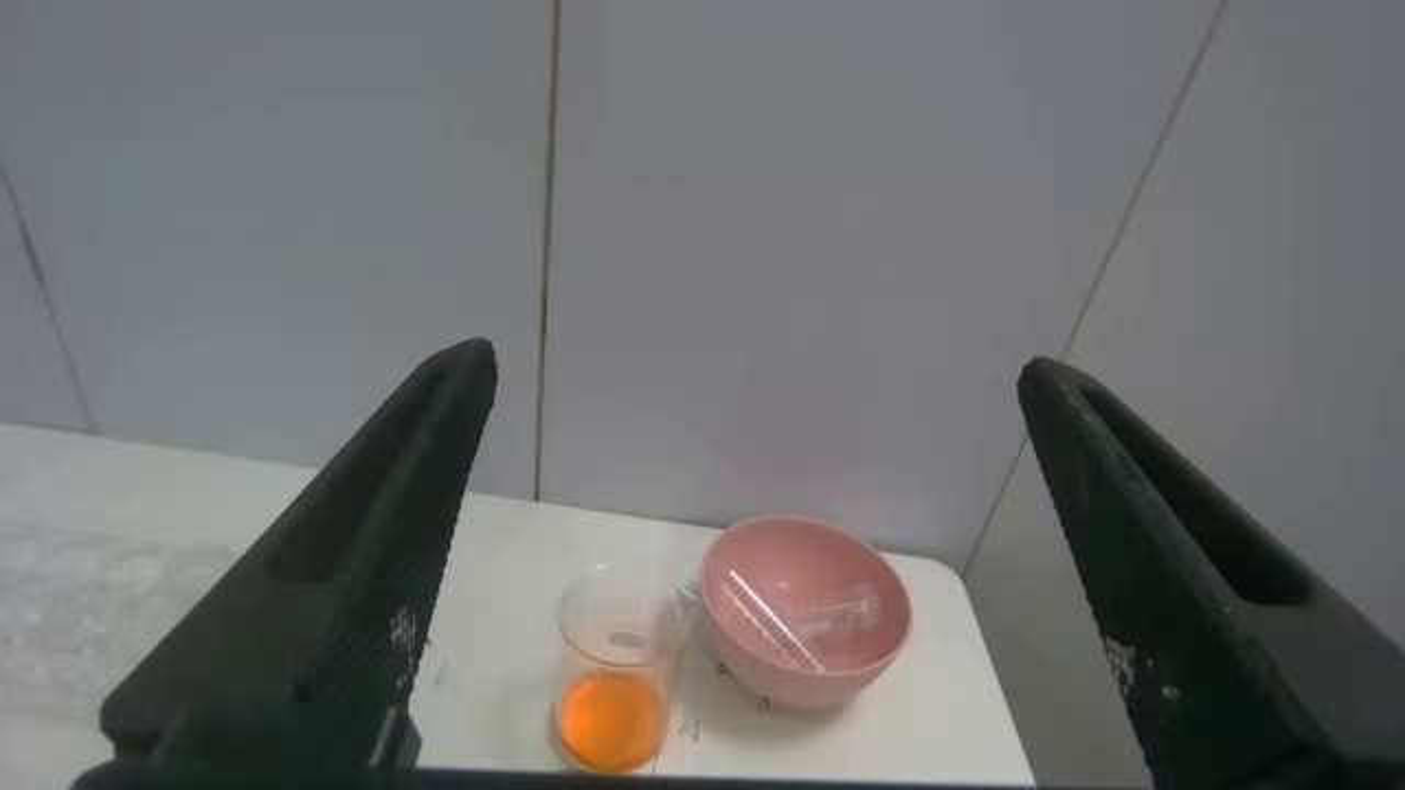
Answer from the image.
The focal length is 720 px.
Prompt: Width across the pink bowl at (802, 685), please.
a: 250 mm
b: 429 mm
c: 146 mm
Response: c

